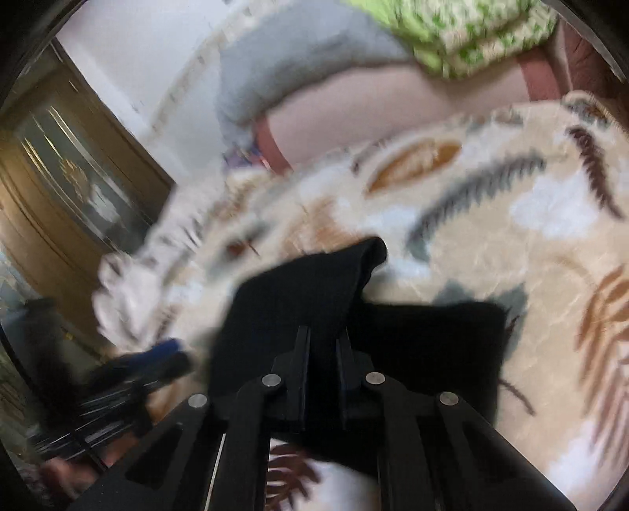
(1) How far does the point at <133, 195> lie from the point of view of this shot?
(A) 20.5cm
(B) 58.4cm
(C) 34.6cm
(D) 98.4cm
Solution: D
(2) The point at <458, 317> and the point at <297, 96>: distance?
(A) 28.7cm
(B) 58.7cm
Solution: B
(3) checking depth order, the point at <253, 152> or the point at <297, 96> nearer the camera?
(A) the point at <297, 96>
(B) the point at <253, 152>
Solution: A
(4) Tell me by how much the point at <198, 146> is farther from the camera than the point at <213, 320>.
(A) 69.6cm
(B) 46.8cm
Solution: A
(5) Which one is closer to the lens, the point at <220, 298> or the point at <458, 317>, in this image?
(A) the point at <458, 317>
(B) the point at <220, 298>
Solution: A
